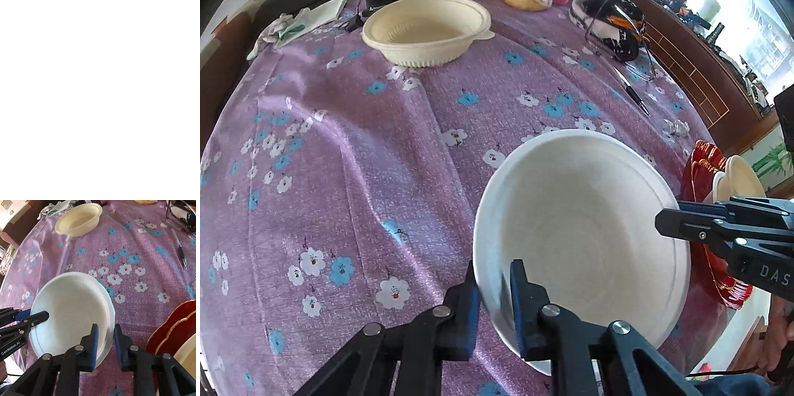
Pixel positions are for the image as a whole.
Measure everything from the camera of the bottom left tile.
What is the direct line distance between point x=182, y=315 and the ribbed cream bowl located at x=80, y=219?
(A) 362.0 centimeters
(B) 38.0 centimeters
(C) 170.8 centimeters
(D) 80.5 centimeters
=> (B) 38.0 centimeters
What is the direct line distance between the pen located at x=181, y=255 and the white bowl located at x=71, y=307?
(A) 11.2 centimeters
(B) 49.9 centimeters
(C) 23.6 centimeters
(D) 105.3 centimeters
=> (C) 23.6 centimeters
What is the direct line distance between point x=124, y=358 and point x=187, y=253?
(A) 23.1 centimeters
(B) 13.8 centimeters
=> (A) 23.1 centimeters
What is the direct line distance between point x=40, y=361 and point x=158, y=270?
(A) 10.2 centimeters
(B) 20.7 centimeters
=> (B) 20.7 centimeters
What is the direct line distance between point x=104, y=221 and point x=49, y=223?
(A) 33.9 centimeters
(B) 8.8 centimeters
(C) 13.8 centimeters
(D) 21.6 centimeters
=> (A) 33.9 centimeters
